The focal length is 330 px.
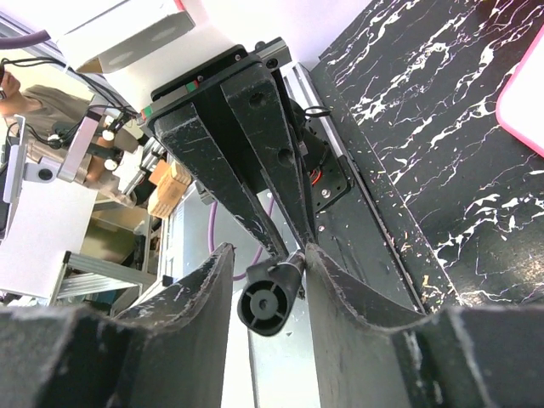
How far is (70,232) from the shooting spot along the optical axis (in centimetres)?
222.6

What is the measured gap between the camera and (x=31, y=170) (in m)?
0.63

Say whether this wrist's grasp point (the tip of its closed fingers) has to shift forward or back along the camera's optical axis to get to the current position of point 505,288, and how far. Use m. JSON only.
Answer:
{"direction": "forward", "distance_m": 0.148}

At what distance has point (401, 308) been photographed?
7.5cm

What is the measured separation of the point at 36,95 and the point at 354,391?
1.80 metres

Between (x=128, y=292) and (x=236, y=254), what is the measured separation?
227.1 cm

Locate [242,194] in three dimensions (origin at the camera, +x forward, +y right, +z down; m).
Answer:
(0.169, -0.017, -0.007)

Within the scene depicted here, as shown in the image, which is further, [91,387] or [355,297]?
[355,297]

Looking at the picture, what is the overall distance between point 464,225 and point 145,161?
123.3 centimetres

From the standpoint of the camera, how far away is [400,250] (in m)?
0.40

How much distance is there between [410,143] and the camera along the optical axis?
0.44 metres

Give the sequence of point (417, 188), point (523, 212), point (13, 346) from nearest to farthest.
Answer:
point (13, 346), point (523, 212), point (417, 188)

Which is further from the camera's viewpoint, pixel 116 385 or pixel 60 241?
pixel 60 241

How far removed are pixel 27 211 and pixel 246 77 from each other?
8.266ft

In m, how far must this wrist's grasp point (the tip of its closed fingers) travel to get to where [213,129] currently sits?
0.06

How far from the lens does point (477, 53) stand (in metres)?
0.41

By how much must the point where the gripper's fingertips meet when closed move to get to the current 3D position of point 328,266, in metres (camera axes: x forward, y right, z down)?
(-0.040, 0.019, 0.000)

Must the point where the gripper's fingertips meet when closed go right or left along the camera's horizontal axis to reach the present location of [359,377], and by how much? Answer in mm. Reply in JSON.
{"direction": "right", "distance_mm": 18}

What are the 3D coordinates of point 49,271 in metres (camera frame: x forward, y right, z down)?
(2.087, -1.431, 0.405)

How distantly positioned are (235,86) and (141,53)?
0.04 meters

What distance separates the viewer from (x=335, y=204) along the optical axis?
0.49 metres

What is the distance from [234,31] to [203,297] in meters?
0.70

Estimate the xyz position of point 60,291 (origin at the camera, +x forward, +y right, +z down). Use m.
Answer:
(2.187, -1.426, 0.560)

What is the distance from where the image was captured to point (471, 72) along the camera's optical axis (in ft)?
1.34

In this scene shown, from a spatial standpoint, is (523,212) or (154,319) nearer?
(154,319)

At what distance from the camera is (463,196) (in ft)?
1.18

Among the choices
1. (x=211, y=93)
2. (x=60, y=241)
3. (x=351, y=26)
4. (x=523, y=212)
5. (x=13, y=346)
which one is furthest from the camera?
(x=60, y=241)
